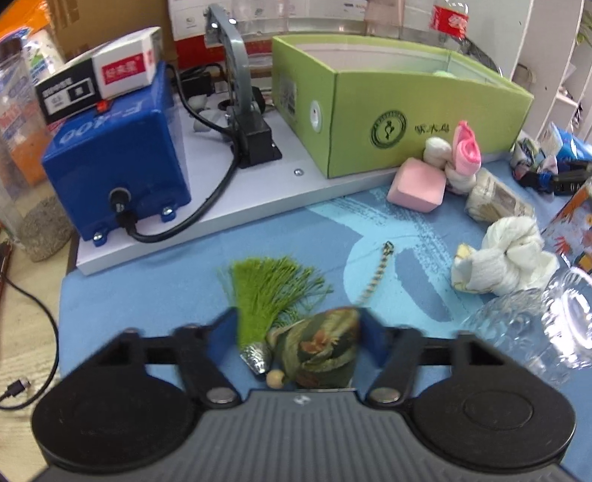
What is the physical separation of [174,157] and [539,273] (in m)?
0.26

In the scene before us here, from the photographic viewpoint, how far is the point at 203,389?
0.199 feet

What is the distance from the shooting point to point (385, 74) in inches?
6.19

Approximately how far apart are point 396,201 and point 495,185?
0.10 m

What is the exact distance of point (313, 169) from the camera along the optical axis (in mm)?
225

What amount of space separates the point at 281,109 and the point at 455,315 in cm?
25.6

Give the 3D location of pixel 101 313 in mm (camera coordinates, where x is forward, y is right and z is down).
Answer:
(154, -135, 49)

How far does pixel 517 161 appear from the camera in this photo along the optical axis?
25.8 centimetres

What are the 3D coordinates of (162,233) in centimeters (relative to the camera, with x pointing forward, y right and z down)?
(17.1, -8.9, -0.5)

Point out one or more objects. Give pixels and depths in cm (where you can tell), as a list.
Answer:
- green tassel (270, 293): 16.7 cm
- pink sponge (417, 184): 20.4 cm
- brocade sachet (320, 353): 11.0 cm
- drinking glass (539, 319)
- blue mat (146, 297): 16.5 cm
- green box (427, 121): 19.9 cm

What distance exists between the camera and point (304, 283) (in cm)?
17.4

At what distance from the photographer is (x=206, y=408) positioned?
0.181ft

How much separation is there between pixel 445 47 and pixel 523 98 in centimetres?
19.4

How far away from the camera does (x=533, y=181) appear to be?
0.24m

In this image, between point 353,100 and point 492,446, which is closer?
point 492,446

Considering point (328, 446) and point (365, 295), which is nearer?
point (328, 446)

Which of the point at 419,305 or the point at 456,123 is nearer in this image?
the point at 419,305

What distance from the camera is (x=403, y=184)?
7.92 inches
